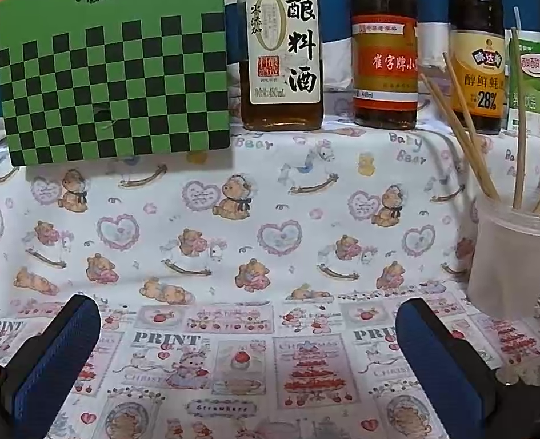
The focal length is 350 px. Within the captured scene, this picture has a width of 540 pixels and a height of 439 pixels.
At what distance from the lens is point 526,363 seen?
204mm

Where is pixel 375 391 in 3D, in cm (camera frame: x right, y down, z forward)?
(7.2, 11.6, 20.8)

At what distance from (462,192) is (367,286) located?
0.13 metres

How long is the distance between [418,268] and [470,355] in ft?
0.88

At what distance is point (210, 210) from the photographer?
273 millimetres

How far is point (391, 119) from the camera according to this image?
29.1 centimetres

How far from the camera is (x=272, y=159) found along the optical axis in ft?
0.86

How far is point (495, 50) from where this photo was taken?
0.26 m

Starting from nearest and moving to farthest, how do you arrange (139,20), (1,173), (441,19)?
(139,20), (1,173), (441,19)

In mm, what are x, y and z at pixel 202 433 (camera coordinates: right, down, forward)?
(-38, 129, 180)

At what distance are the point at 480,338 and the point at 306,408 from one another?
0.523 feet

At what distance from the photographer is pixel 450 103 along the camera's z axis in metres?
0.31

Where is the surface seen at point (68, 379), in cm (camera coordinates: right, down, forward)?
(-5.2, 4.3, 7.5)

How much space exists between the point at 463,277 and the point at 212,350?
26.0 centimetres

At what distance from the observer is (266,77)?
266mm

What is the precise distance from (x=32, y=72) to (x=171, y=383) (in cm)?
24.0

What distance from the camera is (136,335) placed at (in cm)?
26.2

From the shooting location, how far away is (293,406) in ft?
0.66

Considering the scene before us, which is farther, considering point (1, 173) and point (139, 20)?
point (1, 173)

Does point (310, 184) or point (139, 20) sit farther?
point (310, 184)

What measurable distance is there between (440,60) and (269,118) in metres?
0.19

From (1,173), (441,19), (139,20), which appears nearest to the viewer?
(139,20)
